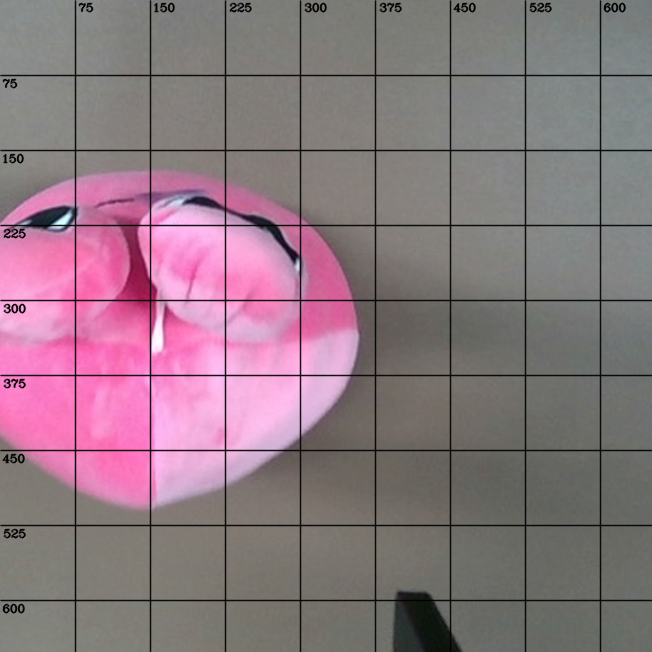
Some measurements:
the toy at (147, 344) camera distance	244 mm.
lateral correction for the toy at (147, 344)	Left: 22 mm.
